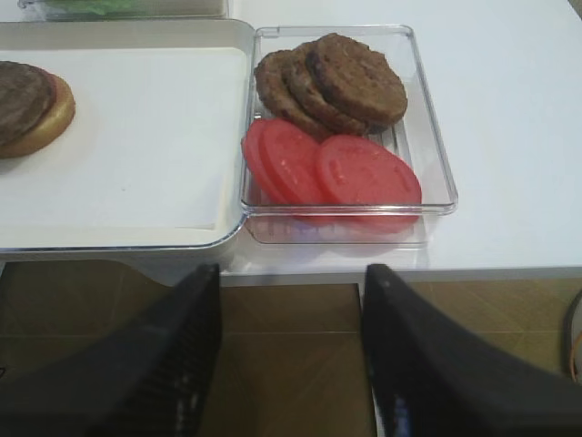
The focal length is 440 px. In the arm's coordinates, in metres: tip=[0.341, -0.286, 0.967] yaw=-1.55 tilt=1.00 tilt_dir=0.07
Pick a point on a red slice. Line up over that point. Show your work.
Red slice: pixel (251, 141)
Spot straight below the gripper: (310, 410)
Offset right in the image: about -0.032 m
Offset up in the image: about 0.148 m
Image right, in the arm's axes = (cos(yaw), sin(yaw)) = (cos(-1.55), sin(-1.55)) = (0.021, -1.000)
Image up, in the arm's axes = (-sin(yaw), cos(yaw)) = (1.000, 0.021)
Move = offset right * image right + offset up * image up = -0.032 * (0.021, -1.000) + 0.148 * (1.000, 0.021) = (0.147, 0.035) m
Goal = tip + move = (0.341, -0.286) + (0.147, 0.035) = (0.488, -0.251) m
Distance to move = sqrt(0.147^2 + 0.035^2) = 0.151 m
Already lined up (within 0.02 m)? 0.151 >= 0.02, so no
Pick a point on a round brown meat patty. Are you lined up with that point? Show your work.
Round brown meat patty: pixel (355, 77)
Spot straight below the gripper: (310, 410)
Offset right in the image: about 0.041 m
Offset up in the image: about 0.227 m
Image right, in the arm's axes = (cos(yaw), sin(yaw)) = (cos(-1.55), sin(-1.55)) = (0.021, -1.000)
Image up, in the arm's axes = (-sin(yaw), cos(yaw)) = (1.000, 0.021)
Move = offset right * image right + offset up * image up = 0.041 * (0.021, -1.000) + 0.227 * (1.000, 0.021) = (0.228, -0.036) m
Goal = tip + move = (0.341, -0.286) + (0.228, -0.036) = (0.569, -0.322) m
Distance to move = sqrt(0.228^2 + (-0.036)^2) = 0.231 m
Lined up (within 0.02 m)? 0.231 >= 0.02, so no
